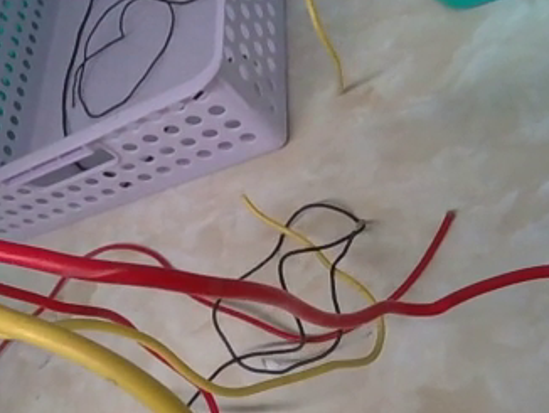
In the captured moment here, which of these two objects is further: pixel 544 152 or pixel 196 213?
pixel 196 213

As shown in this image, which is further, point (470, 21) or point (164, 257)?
point (164, 257)

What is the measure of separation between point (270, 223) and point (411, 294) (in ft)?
0.303

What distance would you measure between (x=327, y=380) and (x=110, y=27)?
1.191 feet

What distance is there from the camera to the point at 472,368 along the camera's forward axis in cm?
27.4

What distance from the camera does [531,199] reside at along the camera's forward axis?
0.966 ft

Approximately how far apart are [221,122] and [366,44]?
9.9cm

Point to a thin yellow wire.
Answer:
[42, 331]

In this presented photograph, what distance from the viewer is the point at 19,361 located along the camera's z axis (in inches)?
16.56

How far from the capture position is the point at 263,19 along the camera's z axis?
0.388m

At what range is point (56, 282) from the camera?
0.437 meters

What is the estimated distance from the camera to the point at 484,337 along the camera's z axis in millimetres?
278

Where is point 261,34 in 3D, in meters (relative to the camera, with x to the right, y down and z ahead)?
(-0.008, -0.096, 0.379)

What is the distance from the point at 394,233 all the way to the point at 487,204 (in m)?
0.044

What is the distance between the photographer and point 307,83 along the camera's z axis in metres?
0.396

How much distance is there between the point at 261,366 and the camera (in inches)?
12.83

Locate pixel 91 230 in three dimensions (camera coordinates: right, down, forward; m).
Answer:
(-0.124, 0.016, 0.442)

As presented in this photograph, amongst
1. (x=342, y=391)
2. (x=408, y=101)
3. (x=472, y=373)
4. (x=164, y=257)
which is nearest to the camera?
(x=472, y=373)
